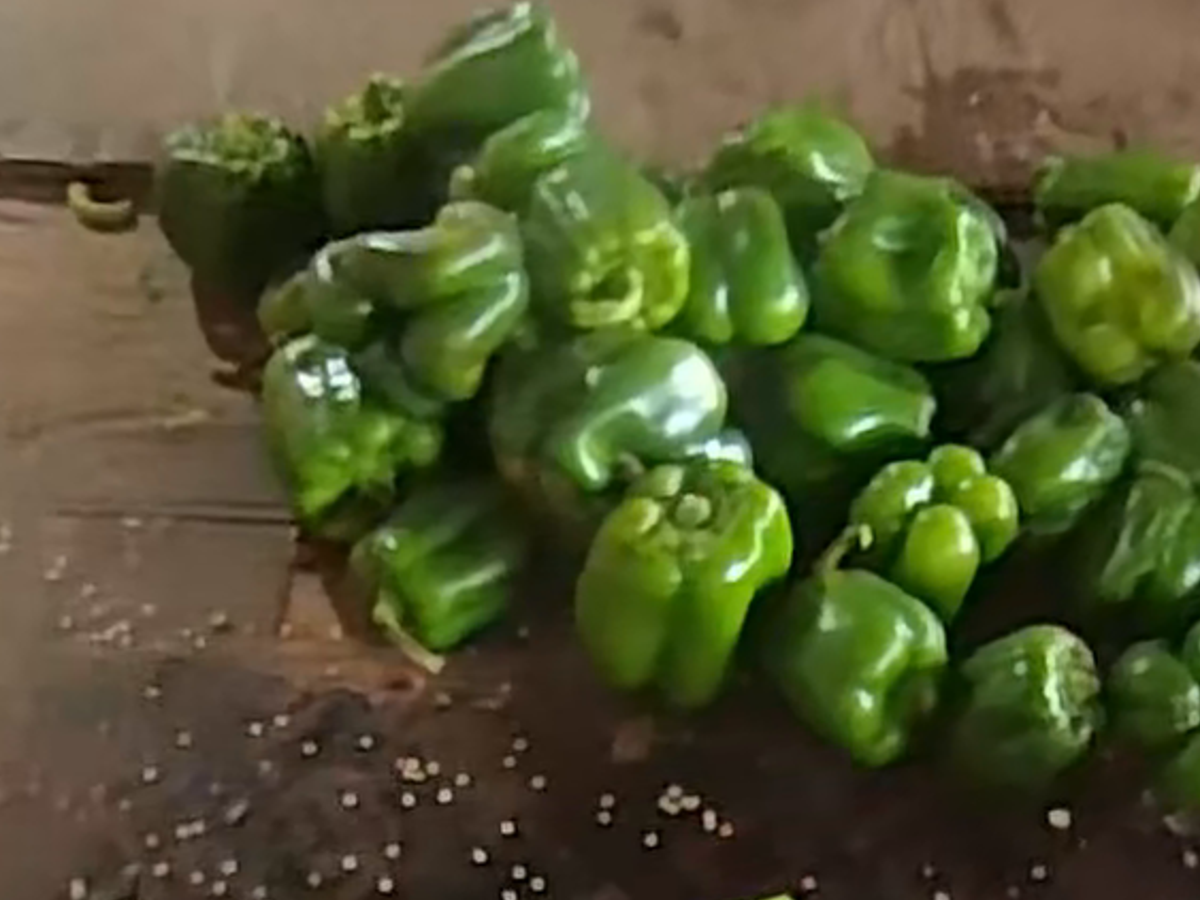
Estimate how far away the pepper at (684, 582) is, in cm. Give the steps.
Endpoints: (745, 464), (615, 689)
Actual span ~ 10.8 cm
Apparent span = sqrt((745 - 615)**2 + (689 - 464)**2) = 260 px
Focal length ~ 1650 px
Distance = focal length * actual span / apparent span = 1650 * 10.8 / 260 = 68.5 cm
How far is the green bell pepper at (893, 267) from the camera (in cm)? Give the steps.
Endpoints: (905, 173), (905, 363)
Actual span ~ 8.7 cm
Apparent span = 363 - 173 = 190 px
Distance = focal length * actual span / apparent span = 1650 * 8.7 / 190 = 75.6 cm
